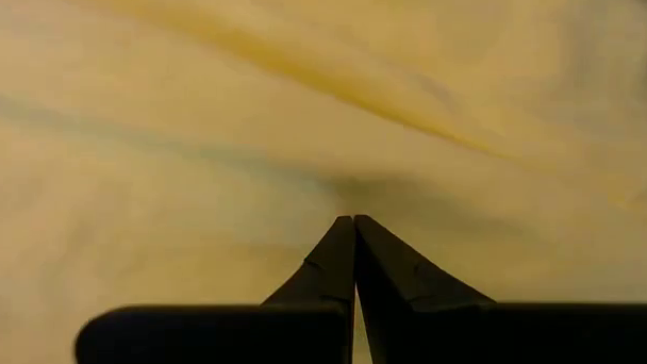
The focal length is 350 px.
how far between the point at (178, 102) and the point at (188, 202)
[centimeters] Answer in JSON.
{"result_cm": 4}
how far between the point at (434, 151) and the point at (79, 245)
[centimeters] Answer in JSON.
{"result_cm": 13}
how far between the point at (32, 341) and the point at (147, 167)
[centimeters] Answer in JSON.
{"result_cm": 6}
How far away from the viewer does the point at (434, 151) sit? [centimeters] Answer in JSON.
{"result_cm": 13}
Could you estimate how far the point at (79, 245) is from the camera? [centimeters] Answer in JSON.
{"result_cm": 11}
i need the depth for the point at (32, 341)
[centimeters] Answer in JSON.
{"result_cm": 11}
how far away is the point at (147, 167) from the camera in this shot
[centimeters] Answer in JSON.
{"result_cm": 12}
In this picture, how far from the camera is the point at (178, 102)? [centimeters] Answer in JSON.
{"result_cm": 12}
